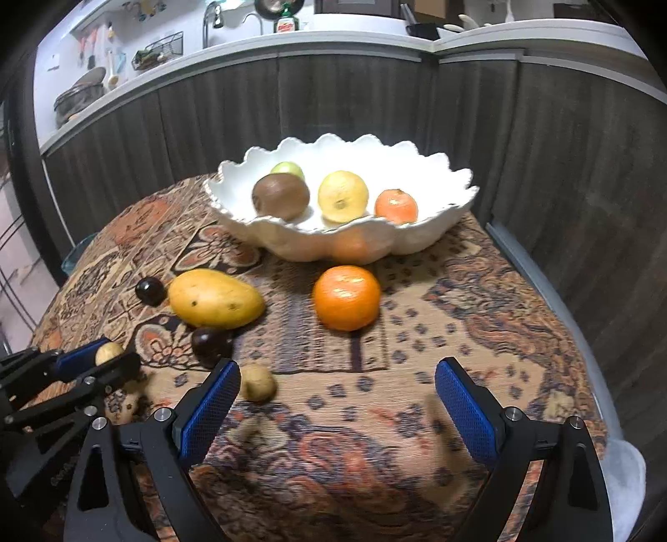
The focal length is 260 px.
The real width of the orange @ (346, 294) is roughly 4.3 centimetres.
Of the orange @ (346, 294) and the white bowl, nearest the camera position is the orange.
